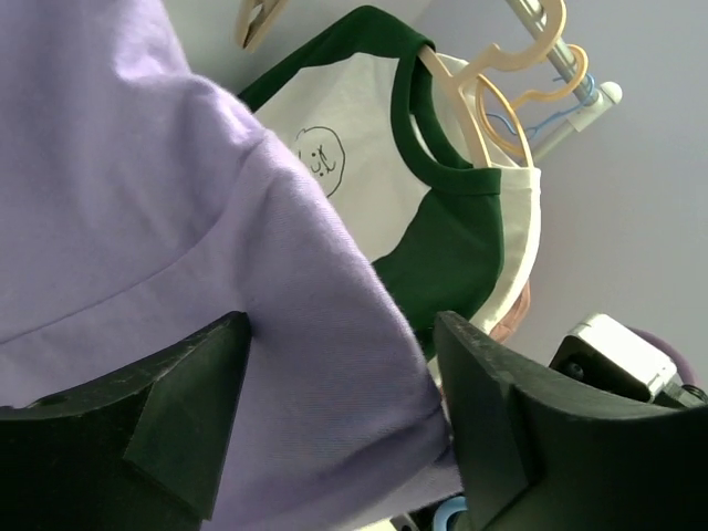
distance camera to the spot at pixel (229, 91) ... 67.5 centimeters
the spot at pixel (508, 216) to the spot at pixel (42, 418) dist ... 45.4 centimeters
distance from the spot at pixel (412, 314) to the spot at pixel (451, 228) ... 9.3 centimeters
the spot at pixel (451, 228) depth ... 42.4 centimeters
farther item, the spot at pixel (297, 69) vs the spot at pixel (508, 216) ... The spot at pixel (297, 69)
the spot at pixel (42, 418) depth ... 5.3 centimeters
